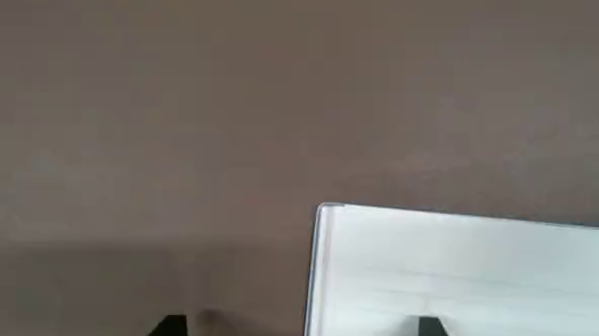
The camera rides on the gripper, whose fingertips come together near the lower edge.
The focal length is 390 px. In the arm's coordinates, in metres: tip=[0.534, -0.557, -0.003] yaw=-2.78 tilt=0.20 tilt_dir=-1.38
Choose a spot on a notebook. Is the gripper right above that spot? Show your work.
Notebook: pixel (537, 301)
Where the gripper would land: (305, 322)
Gap right in the image ≈ 0.087 m
Gap up in the image ≈ 0.010 m
Image right, in the arm's axes = (cos(yaw), sin(yaw)) = (cos(-2.78), sin(-2.78)) = (-0.935, -0.354)
Image up, in the arm's axes = (-sin(yaw), cos(yaw)) = (0.354, -0.935)
Move = gap right × image right + gap up × image up = 0.087 × (-0.935, -0.354) + 0.010 × (0.354, -0.935) = (-0.078, -0.040) m
Goal = tip + move = (0.534, -0.557) + (-0.078, -0.040) = (0.456, -0.597) m
Distance to move = √((-0.078)² + (-0.040)²) = 0.088 m
Lined up (within 0.02 m)? 0.088 ≥ 0.02, so no
